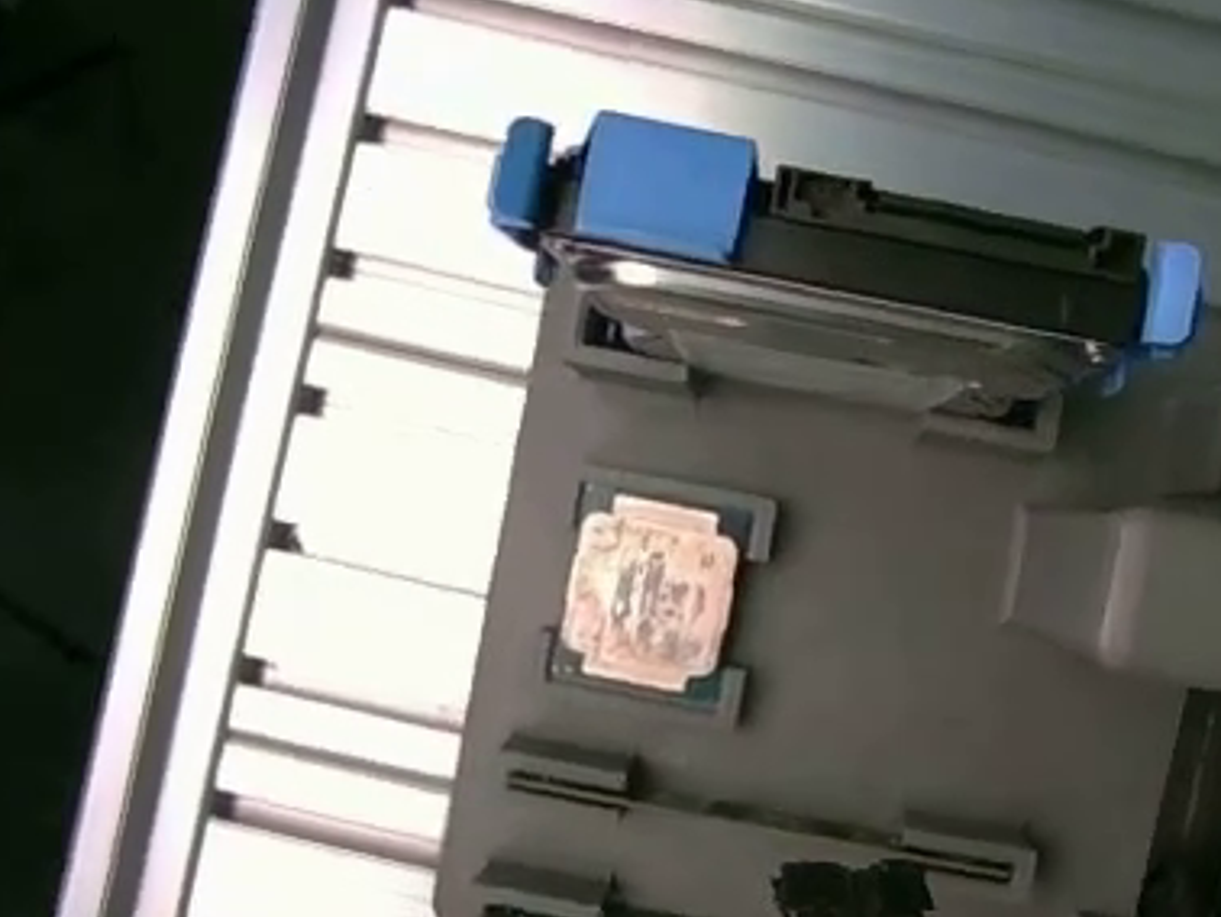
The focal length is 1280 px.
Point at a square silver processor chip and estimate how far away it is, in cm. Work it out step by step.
Pixel: (650, 569)
Edges: (634, 683), (666, 505)
Apparent size = √((666 − 634)² + (683 − 505)²) = 181 px
Real size ≈ 4.9 cm
Distance = focal length × real size / apparent size = 1280 × 4.9 / 181 = 34.7 cm
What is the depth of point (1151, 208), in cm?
36.1
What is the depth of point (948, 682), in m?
0.353
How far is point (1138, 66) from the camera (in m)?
0.360
